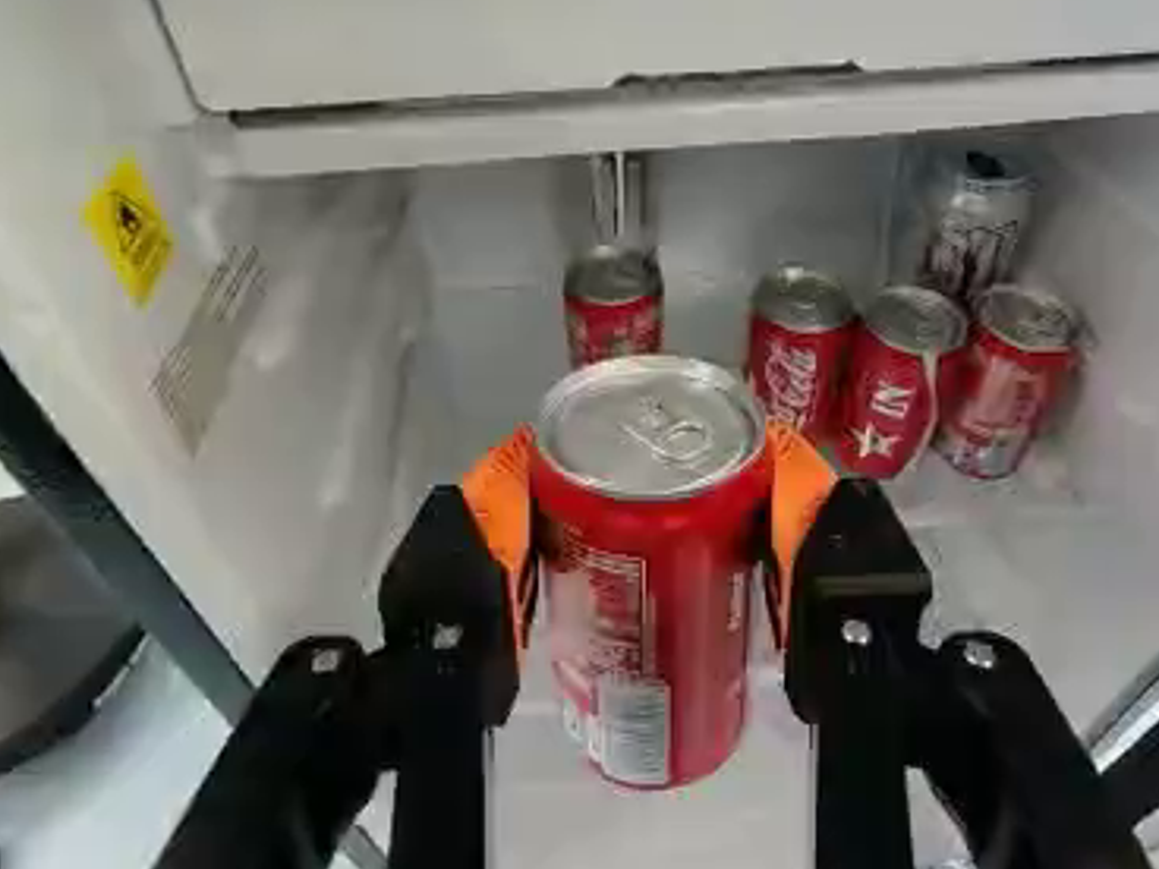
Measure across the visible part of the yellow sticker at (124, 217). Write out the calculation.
Physical size ≈ 3.2 cm
Opposite edges: (101, 176), (160, 281)
Size in pixels = √((160 - 101)² + (281 - 176)²) = 120 px
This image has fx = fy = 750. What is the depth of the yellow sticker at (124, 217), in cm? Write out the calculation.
Depth = focal length × physical size / size in pixels = 750 × 3.2 / 120 = 20.0 cm
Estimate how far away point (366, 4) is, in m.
0.206
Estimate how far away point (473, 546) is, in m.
0.138
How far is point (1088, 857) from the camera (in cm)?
9.1
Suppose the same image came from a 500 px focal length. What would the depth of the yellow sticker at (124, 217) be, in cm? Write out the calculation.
Depth = focal length × physical size / size in pixels = 500 × 3.2 / 120 = 13.3 cm
